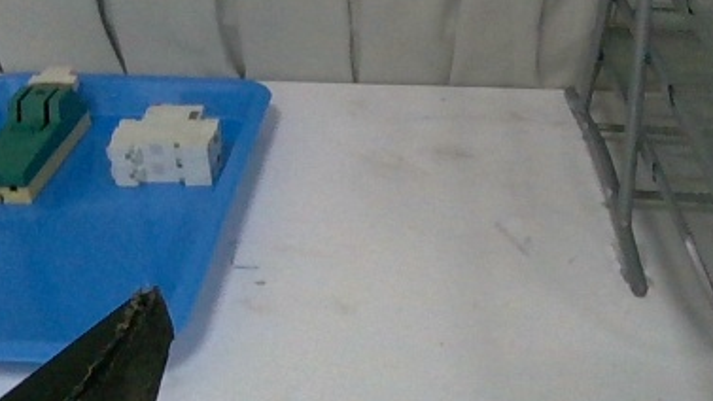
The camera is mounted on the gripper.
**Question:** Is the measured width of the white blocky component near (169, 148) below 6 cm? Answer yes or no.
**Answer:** No

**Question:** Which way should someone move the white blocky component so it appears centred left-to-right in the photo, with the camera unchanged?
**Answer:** Right

